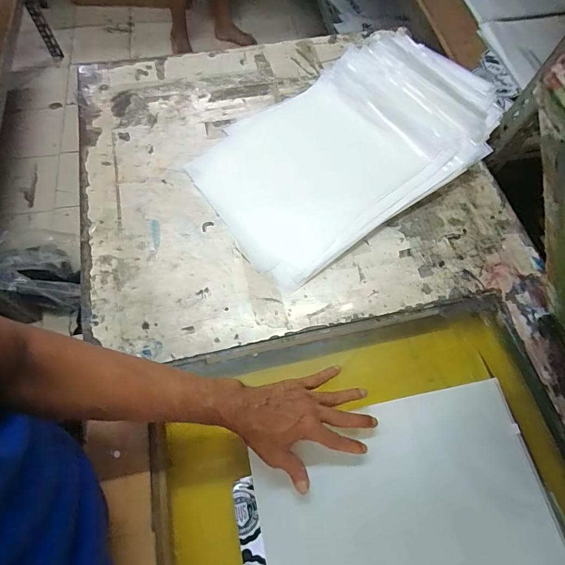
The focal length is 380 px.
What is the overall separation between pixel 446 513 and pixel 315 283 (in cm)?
33.5

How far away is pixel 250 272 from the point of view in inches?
23.15

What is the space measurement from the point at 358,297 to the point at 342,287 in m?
0.030

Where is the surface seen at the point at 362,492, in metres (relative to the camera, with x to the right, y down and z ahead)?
(0.098, 0.256, 0.462)

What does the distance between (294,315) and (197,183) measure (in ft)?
0.941

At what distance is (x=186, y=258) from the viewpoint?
594 mm

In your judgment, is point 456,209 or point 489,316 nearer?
point 489,316

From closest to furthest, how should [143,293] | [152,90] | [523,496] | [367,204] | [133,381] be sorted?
[133,381] → [523,496] → [143,293] → [367,204] → [152,90]

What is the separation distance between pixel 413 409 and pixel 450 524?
13.1 centimetres

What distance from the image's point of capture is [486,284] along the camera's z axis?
1.911 feet

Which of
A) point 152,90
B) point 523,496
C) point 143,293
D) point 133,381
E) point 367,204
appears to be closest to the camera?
point 133,381

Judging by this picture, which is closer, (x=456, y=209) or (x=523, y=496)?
(x=523, y=496)

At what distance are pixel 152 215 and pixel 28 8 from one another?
5.643 ft

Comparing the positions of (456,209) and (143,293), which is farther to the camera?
(456,209)

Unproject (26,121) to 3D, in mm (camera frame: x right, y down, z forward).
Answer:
(-1156, -728, 1710)

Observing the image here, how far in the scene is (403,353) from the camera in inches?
22.98

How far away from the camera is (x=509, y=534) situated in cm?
42.7

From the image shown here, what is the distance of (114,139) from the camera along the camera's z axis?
0.681 m

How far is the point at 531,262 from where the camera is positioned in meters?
0.596

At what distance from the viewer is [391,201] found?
2.051ft

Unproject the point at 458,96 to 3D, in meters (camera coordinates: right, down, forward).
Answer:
(0.303, -0.321, 0.653)

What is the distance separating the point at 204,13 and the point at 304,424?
7.680ft

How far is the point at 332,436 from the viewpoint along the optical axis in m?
0.451
